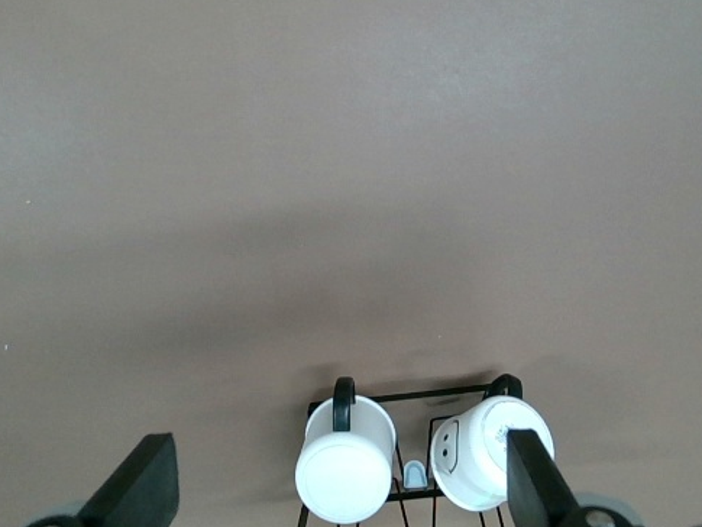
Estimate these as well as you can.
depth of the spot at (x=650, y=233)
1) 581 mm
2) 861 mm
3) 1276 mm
1

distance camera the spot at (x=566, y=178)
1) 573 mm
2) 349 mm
1

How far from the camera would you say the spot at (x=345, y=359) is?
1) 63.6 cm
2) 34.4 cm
1

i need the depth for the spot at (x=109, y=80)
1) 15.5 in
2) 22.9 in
2

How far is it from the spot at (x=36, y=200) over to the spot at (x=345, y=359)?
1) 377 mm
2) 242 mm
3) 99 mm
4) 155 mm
1

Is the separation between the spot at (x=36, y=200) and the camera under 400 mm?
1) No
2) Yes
1

